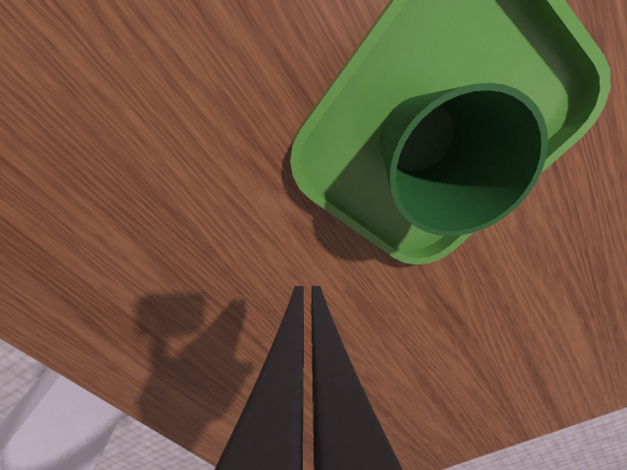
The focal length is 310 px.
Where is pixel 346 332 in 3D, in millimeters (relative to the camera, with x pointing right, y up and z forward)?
(33, -98, 315)

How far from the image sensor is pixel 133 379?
0.34 m

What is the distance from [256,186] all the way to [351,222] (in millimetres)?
77

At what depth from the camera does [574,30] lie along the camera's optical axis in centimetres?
18.0

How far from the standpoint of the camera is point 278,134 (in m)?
0.22

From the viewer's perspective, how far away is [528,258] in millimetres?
277

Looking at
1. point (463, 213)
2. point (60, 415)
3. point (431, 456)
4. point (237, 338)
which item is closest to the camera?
point (463, 213)

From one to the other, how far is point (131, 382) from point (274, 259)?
0.747ft

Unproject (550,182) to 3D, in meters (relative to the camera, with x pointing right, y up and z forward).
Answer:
(0.184, 0.041, 0.243)

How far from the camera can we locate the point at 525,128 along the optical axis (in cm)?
15.3

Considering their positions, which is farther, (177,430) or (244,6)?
(177,430)

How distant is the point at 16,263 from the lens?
26.5 centimetres

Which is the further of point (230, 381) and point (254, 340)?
point (230, 381)

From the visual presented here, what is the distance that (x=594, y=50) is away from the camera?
0.607ft

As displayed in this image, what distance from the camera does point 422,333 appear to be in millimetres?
318

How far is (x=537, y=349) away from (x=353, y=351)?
0.648ft

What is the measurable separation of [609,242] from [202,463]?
2305 mm
